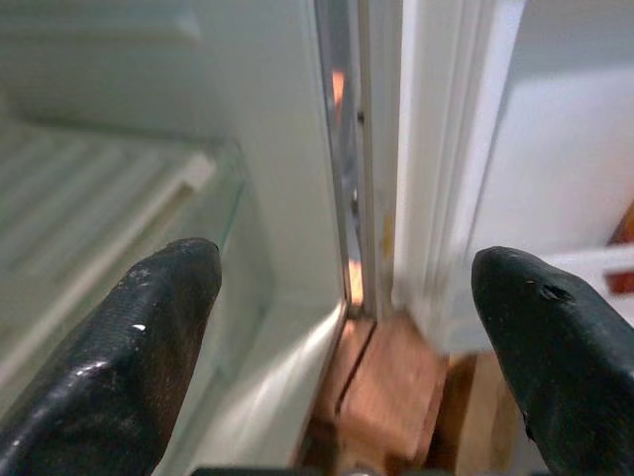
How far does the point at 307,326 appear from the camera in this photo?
45.7cm

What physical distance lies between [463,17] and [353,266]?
0.278m

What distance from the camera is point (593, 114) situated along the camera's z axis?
28.9cm

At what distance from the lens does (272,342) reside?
0.443 m

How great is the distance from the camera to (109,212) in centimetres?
26.0

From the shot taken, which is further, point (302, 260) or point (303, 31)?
point (302, 260)

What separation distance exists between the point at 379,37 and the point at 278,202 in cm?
17.4

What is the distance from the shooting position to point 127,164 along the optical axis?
29.5cm

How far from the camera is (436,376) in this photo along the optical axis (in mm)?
465

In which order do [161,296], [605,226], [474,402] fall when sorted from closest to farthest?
[161,296], [605,226], [474,402]

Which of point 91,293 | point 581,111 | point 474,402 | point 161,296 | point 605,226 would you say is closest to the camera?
point 161,296

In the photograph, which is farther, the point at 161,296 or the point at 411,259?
the point at 411,259

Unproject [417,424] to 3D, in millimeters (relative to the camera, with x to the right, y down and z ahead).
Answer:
(105, 203, 438)

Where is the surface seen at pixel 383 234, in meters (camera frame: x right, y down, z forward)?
(0.059, -0.003, 0.376)

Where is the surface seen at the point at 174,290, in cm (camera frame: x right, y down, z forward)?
(-2.7, 0.9, 7.4)

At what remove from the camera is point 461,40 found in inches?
7.60

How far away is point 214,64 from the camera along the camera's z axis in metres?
0.283

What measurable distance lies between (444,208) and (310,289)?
229 mm

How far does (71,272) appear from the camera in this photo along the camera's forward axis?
0.738 ft

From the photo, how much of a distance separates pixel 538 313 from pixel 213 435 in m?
0.377

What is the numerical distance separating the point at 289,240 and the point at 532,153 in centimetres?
23.0

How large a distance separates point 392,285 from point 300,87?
23.9 cm

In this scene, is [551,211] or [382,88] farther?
[551,211]
